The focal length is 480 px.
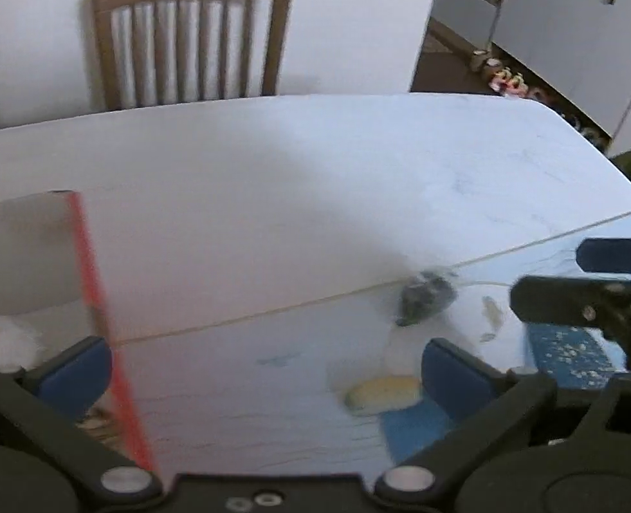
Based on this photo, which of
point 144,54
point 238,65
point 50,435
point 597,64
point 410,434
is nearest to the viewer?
point 50,435

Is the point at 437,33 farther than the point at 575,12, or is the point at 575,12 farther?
the point at 437,33

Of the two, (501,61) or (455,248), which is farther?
(501,61)

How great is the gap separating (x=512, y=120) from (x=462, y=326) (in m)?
0.400

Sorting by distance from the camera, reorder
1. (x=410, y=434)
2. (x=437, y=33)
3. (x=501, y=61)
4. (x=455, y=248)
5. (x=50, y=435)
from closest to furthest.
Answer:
(x=50, y=435), (x=410, y=434), (x=455, y=248), (x=501, y=61), (x=437, y=33)

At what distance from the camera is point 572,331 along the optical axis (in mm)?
401

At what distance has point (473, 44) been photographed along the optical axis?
2.574 meters

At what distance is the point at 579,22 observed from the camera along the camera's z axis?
1.863 meters

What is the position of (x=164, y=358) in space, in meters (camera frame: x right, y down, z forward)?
(-0.106, 0.073, 0.324)

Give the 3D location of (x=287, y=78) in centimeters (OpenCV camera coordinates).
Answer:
(-7.5, -50.2, 129.3)

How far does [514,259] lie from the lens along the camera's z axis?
0.451m

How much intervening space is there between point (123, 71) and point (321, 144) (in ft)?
2.306

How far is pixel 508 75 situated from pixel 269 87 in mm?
1741

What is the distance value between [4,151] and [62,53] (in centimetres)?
69.7

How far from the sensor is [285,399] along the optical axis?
1.051 ft

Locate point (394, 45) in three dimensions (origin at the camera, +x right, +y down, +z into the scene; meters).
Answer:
(0.252, -0.637, 1.355)

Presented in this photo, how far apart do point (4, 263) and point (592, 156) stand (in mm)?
743

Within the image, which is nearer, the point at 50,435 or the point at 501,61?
the point at 50,435

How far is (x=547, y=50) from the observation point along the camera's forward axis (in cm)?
210.7

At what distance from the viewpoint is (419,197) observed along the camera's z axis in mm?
490

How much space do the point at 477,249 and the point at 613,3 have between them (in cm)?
204.9

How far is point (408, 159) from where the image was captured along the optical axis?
531 millimetres

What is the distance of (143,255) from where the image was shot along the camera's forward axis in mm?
380
